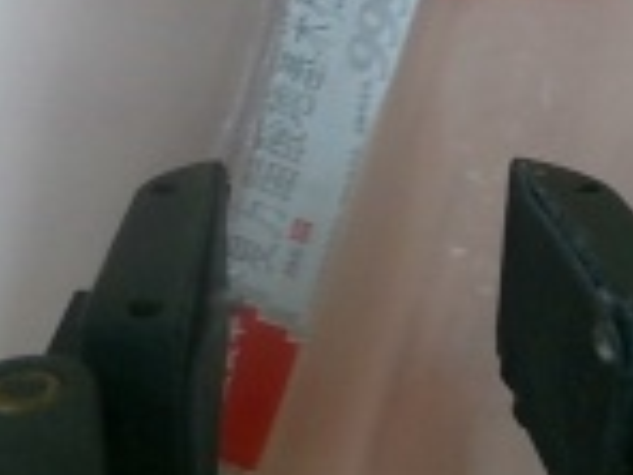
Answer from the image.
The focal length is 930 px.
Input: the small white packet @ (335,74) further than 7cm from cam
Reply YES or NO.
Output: YES.
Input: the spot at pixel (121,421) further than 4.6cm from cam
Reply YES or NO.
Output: YES.
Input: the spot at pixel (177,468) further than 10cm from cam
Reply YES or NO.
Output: NO.
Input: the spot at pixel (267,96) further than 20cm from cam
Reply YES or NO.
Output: NO.
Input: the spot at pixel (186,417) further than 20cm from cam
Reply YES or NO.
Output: NO.
